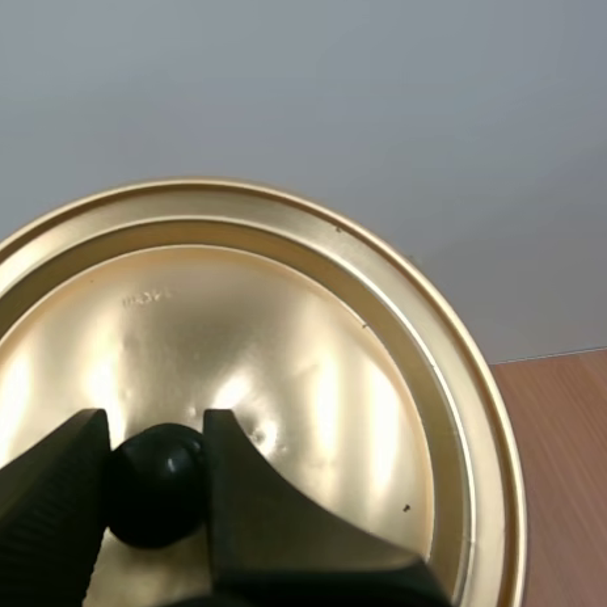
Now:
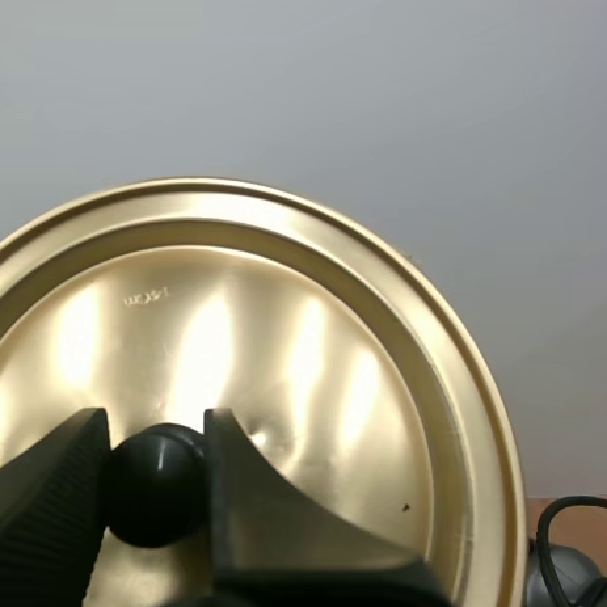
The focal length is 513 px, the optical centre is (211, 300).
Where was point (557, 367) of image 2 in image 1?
[501, 245]
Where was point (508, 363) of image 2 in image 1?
[443, 243]
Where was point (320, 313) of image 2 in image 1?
moved
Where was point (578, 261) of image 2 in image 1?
[576, 100]
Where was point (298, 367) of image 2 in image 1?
moved
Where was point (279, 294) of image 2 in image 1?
moved
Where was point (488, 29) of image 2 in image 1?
out of view
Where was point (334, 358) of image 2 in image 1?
moved
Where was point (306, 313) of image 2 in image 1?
moved
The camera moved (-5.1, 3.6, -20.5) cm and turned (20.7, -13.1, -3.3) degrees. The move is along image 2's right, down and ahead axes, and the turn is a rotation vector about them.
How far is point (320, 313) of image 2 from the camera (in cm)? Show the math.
In image 1: it moved, so can't triangulate
Depth by eye ≈ 15.0 cm
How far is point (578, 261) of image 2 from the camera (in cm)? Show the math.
In image 1: (576, 100)
Lens distortion: too large to triangulate
Depth by eye ≈ 48.1 cm
